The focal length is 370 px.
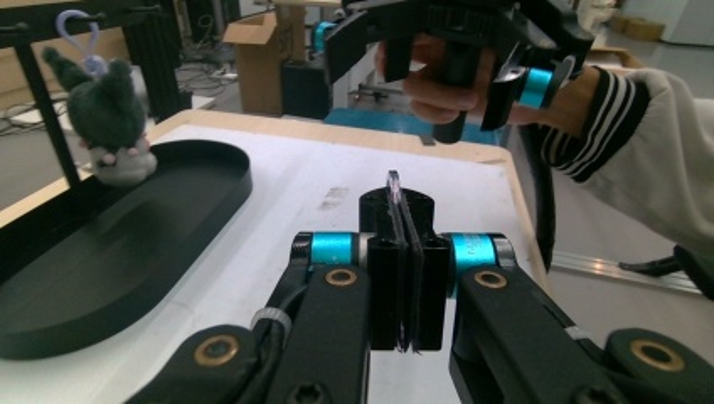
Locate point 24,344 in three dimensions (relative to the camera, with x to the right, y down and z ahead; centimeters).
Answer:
(-21.7, 9.3, 23.7)

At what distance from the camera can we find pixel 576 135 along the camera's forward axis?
0.864 ft

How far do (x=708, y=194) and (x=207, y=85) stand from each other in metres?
2.95

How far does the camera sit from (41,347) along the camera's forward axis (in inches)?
9.48

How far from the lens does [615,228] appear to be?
146.5 centimetres

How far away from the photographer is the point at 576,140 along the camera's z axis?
0.26 m

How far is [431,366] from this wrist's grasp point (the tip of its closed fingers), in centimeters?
18.3

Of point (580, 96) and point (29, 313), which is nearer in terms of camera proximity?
point (580, 96)

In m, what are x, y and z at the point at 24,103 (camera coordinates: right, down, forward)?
(-2.090, -0.616, 2.277)

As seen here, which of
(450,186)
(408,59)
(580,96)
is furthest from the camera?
(450,186)

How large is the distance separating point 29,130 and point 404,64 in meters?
2.60

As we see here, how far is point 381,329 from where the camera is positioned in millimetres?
80

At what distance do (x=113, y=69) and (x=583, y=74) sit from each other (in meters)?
0.37

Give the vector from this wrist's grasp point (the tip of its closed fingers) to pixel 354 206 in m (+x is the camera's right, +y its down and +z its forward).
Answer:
(-0.013, -0.002, 0.302)

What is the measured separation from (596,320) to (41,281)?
127.7 cm

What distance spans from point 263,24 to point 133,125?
2.06 metres

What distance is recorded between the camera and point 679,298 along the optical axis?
1159 mm

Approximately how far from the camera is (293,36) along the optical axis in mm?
2259

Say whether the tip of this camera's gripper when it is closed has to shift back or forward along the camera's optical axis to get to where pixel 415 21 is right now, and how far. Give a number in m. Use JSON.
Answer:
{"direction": "forward", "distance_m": 0.088}

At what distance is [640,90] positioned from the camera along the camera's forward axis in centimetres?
24.3

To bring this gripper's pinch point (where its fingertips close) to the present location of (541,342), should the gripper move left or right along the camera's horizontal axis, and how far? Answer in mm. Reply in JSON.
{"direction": "right", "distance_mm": 16}

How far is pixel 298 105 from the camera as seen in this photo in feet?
7.06

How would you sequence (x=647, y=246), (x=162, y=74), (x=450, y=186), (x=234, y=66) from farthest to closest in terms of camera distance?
(x=234, y=66)
(x=647, y=246)
(x=162, y=74)
(x=450, y=186)

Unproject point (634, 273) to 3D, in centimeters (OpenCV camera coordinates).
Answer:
(95.4, 24.8, 125.0)

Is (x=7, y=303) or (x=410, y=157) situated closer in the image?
(x=7, y=303)

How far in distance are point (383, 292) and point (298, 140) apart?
0.49m

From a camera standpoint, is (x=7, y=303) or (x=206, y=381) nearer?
(x=206, y=381)
